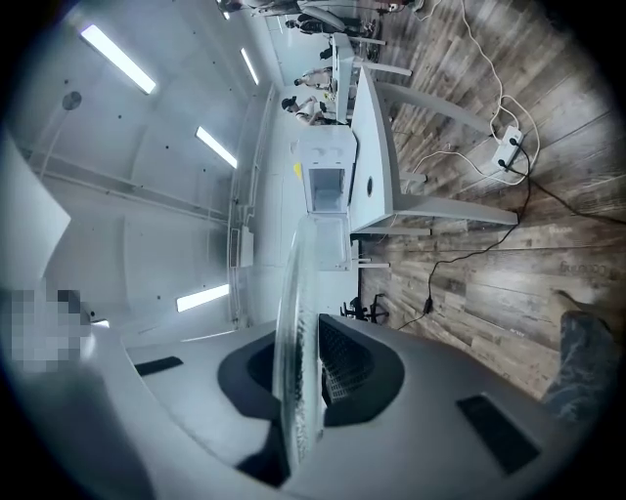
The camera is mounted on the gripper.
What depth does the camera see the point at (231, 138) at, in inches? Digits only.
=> 111.8
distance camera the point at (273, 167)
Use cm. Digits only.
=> 366.3
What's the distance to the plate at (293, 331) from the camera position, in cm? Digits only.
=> 7.7
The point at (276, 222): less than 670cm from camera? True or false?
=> true
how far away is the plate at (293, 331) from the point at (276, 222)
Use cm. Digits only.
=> 382.4
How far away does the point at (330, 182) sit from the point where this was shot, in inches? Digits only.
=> 38.4
